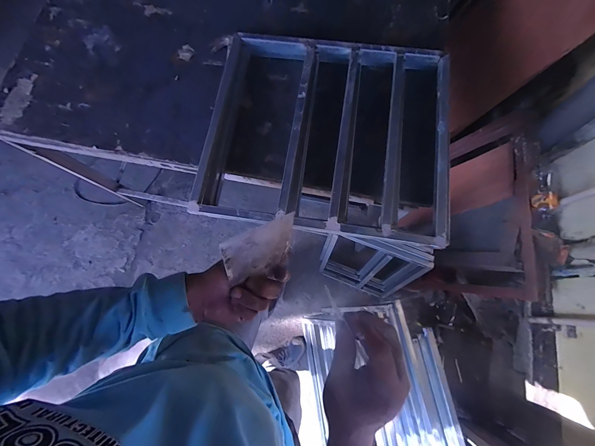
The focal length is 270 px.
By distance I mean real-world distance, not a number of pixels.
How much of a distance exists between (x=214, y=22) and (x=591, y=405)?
149.2 centimetres

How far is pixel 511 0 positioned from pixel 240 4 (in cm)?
78.0

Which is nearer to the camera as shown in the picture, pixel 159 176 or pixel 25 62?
pixel 25 62

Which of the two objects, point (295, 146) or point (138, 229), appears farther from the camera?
point (138, 229)

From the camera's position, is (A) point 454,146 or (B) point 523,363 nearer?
(B) point 523,363

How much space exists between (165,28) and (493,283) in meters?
1.342

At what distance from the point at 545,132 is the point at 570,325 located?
574 mm

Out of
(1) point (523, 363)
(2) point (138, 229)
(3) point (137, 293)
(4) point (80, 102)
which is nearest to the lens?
(3) point (137, 293)

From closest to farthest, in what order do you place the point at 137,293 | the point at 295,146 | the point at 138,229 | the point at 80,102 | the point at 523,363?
the point at 137,293 → the point at 295,146 → the point at 80,102 → the point at 523,363 → the point at 138,229

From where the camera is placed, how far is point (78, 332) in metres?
0.302

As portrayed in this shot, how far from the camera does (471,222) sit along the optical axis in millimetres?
1031

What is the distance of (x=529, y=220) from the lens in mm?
797

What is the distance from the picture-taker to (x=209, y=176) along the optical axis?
63.2 cm

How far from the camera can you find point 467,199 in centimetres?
107.4

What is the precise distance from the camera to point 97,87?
2.475 ft

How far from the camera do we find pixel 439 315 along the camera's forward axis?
1.271 meters

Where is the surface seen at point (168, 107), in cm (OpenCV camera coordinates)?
(-34.5, -31.0, 71.7)

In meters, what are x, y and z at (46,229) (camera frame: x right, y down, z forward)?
(-1.397, 0.037, 1.486)

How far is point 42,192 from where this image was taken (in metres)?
1.553

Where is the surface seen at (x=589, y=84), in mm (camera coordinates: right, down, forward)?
(776, -369, 712)

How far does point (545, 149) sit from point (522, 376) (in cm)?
75.7

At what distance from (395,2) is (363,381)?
3.180 feet

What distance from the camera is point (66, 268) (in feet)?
4.661
